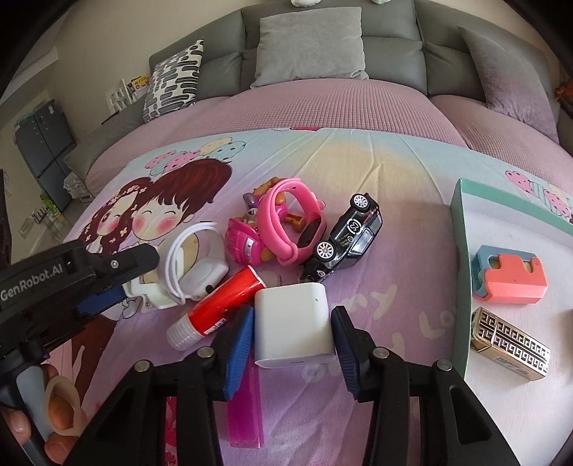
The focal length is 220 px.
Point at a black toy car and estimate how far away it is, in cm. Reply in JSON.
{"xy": [344, 237], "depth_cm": 12.8}
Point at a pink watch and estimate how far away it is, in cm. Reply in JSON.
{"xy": [294, 229], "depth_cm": 17.0}
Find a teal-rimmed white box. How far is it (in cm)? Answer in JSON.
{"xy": [462, 251], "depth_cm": 11.0}
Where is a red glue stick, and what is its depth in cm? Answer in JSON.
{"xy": [222, 305], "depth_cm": 12.4}
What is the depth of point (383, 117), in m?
0.31
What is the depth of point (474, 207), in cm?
14.1
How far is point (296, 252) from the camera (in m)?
0.13
